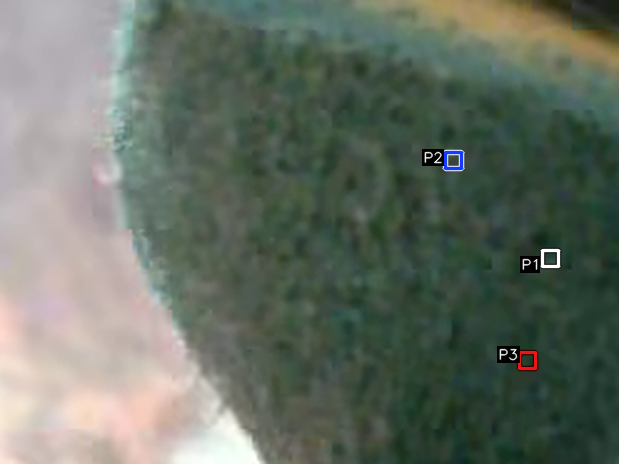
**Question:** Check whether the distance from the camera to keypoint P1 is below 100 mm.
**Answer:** yes

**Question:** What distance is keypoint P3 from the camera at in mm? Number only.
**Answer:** 70

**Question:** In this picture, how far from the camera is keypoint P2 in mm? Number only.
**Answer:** 68

